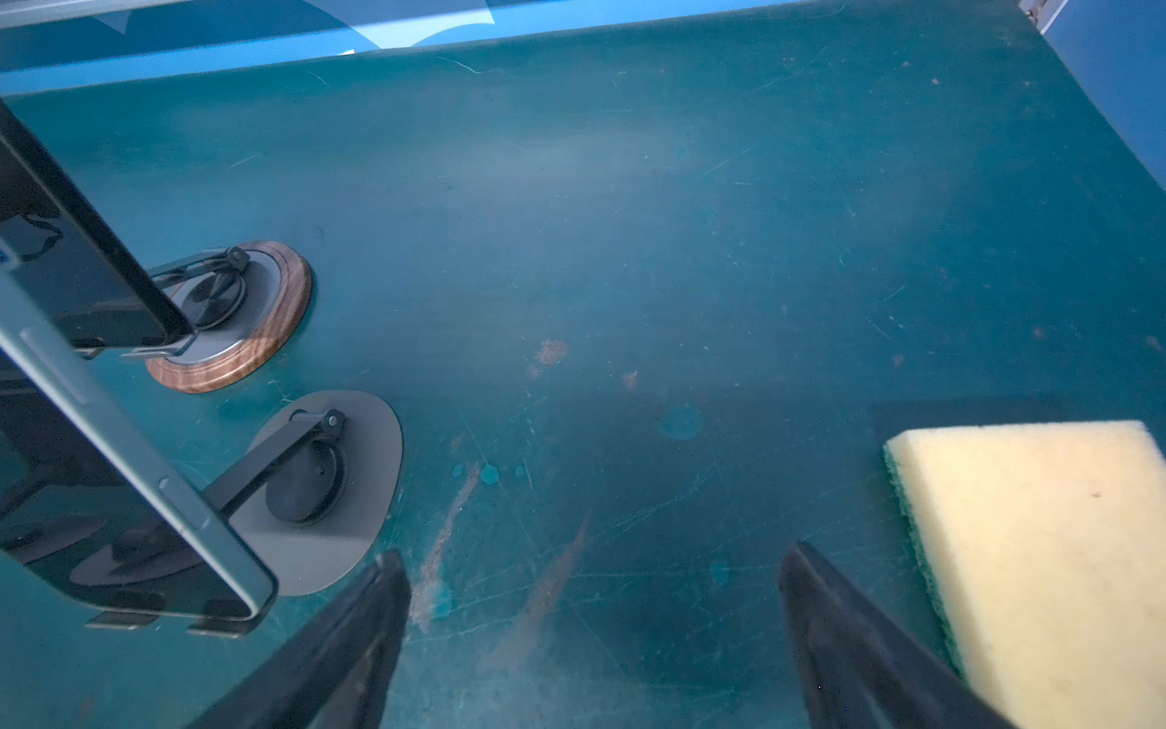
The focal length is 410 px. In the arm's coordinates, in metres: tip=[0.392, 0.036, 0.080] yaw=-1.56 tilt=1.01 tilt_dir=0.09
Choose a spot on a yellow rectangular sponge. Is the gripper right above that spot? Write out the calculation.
Yellow rectangular sponge: pixel (1034, 507)
Spot straight below the gripper: (605, 577)
Offset right in the image ~ 0.136 m
Offset up in the image ~ 0.016 m
Image right, in the arm's axes = (cos(yaw), sin(yaw)) = (cos(-1.56), sin(-1.56)) = (0.011, -1.000)
Image up, in the arm's axes = (-sin(yaw), cos(yaw)) = (1.000, 0.011)
Move = offset right * image right + offset up * image up = 0.136 * (0.011, -1.000) + 0.016 * (1.000, 0.011) = (0.017, -0.136) m
New position = tip + move = (0.392, 0.036) + (0.017, -0.136) = (0.409, -0.100) m
Length of the move = sqrt(0.017**2 + (-0.136)**2) = 0.137 m
Lined up (within 0.02 m)? 0.137 >= 0.02, so no
